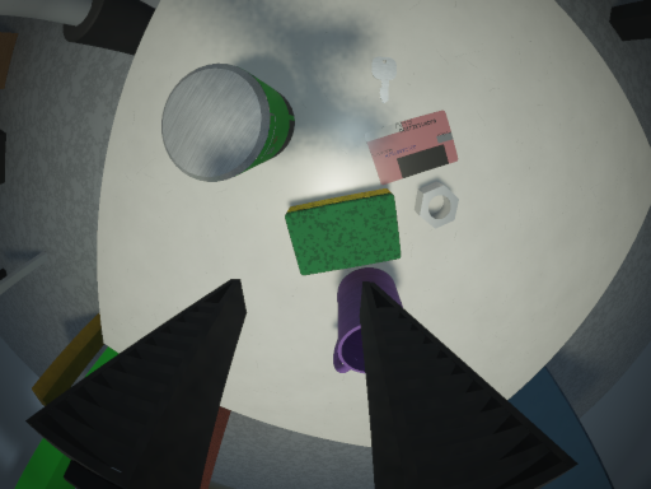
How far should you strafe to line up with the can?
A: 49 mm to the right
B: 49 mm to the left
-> B: 49 mm to the left
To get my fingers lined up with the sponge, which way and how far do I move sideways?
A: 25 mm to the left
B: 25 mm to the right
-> B: 25 mm to the right
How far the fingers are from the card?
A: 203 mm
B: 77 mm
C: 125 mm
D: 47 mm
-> A: 203 mm
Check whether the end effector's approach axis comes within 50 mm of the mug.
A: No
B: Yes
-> A: No
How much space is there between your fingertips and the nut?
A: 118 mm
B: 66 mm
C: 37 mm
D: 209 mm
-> D: 209 mm
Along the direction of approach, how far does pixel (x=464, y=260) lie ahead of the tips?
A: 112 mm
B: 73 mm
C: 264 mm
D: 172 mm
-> D: 172 mm
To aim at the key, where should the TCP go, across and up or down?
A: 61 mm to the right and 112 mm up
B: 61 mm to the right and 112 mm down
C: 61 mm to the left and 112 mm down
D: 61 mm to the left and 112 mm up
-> A: 61 mm to the right and 112 mm up
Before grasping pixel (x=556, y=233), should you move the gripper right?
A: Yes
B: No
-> A: Yes
